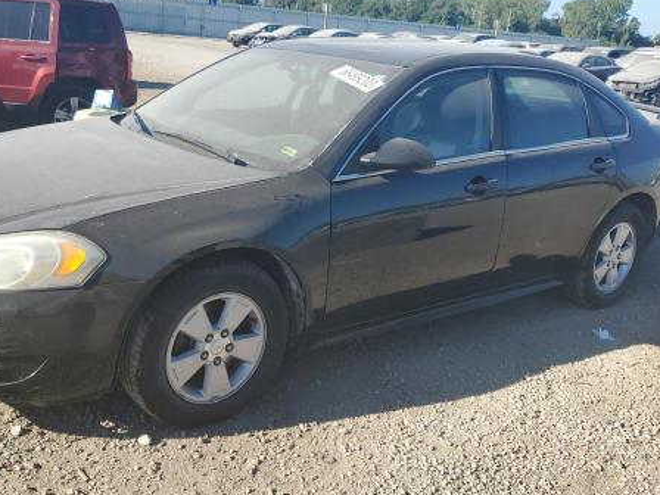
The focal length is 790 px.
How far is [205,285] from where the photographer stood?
10.4ft

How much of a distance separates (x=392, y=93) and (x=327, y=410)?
1.58m

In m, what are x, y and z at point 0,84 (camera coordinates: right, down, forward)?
(-3.62, -1.79, 8.41)

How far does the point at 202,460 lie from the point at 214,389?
0.31 m

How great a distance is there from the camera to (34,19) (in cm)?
871

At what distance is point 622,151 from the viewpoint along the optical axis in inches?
204

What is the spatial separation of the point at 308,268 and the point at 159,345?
77 centimetres

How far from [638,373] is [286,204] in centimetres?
236

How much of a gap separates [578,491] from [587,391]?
39.2 inches

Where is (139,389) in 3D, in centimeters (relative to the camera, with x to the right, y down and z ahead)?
(-77, 57, 312)

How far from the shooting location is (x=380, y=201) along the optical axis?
3764mm

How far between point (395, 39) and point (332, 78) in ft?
3.52

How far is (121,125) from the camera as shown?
4377 mm

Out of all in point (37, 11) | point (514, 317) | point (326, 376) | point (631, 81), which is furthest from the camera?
point (631, 81)

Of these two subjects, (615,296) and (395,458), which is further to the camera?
(615,296)

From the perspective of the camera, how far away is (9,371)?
9.50 ft

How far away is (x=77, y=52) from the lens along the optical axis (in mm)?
8889

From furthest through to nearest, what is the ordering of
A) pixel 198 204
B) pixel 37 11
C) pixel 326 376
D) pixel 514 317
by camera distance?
pixel 37 11, pixel 514 317, pixel 326 376, pixel 198 204

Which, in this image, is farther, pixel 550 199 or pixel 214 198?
pixel 550 199

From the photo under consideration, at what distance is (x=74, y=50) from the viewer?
887 centimetres

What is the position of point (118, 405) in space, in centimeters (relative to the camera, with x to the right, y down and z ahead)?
(-94, 71, 345)

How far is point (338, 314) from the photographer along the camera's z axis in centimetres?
375

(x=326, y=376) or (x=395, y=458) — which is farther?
(x=326, y=376)
